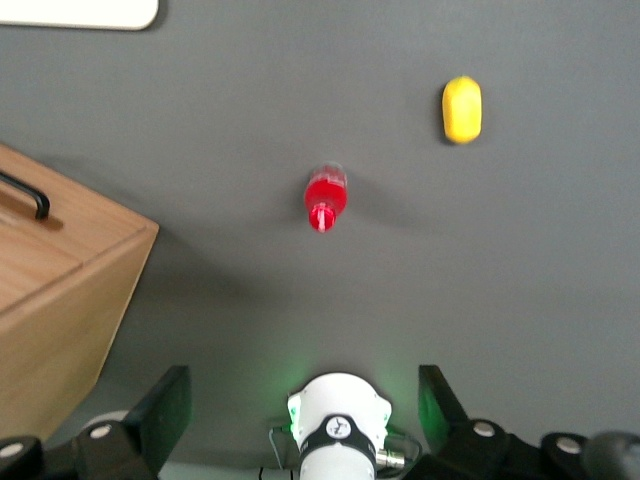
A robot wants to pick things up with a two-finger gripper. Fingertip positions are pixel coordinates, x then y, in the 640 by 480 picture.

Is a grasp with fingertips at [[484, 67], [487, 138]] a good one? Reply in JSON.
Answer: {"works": false, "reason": "slips"}

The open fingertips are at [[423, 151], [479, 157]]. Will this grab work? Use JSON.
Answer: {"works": false, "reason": "misses"}

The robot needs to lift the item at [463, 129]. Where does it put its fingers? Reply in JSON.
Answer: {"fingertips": [[456, 73], [458, 144]]}

